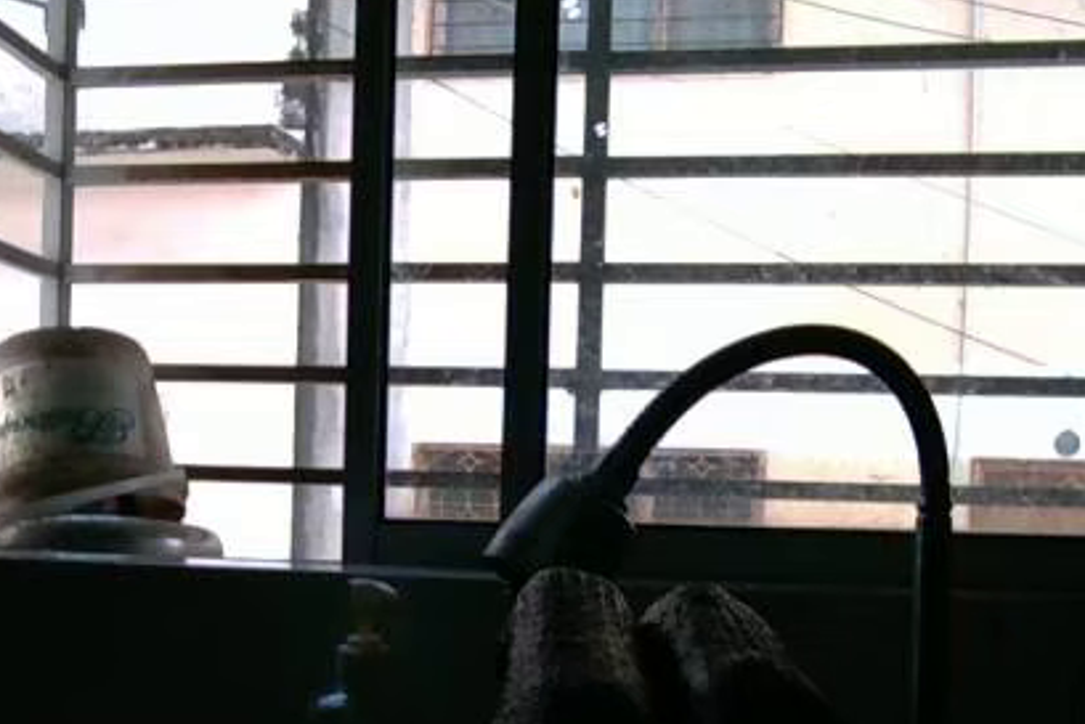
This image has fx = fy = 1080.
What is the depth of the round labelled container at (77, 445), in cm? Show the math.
Actual size ≈ 15.3 cm
Endpoints: (71, 330), (81, 508)
Size in the image = √((81 - 71)² + (508 - 330)²) = 178 px
Depth = focal length · actual size / size in the image = 1080 · 15.3 / 178 = 92.8 cm
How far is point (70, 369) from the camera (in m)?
0.907
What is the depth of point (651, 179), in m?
0.833
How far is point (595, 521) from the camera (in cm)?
40.7
